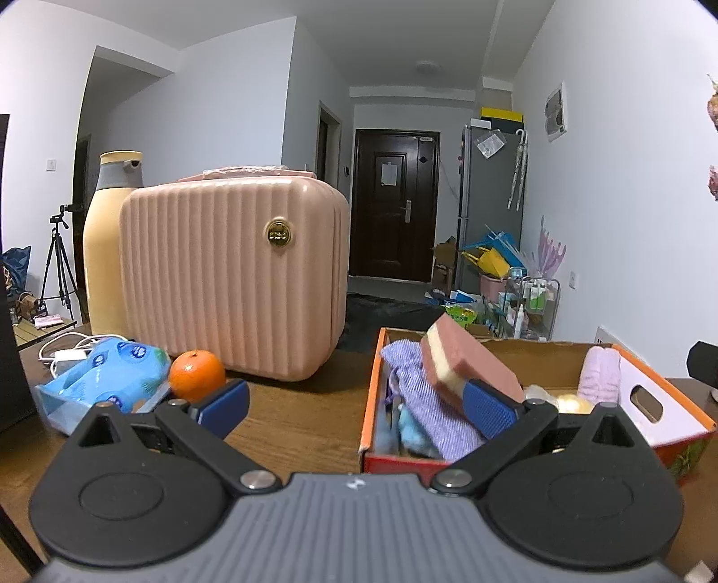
Would you say point (x=317, y=342) sits under 0.2 meters away from the camera?
No

Where in the image can you see a purple knit pouch?
(x=430, y=403)

Point to a tilted pink-and-cream sponge, then give the depth in m.
(x=467, y=359), 0.21 meters

I'd like the distance from the camera to the orange. Use m. Number only.
0.31

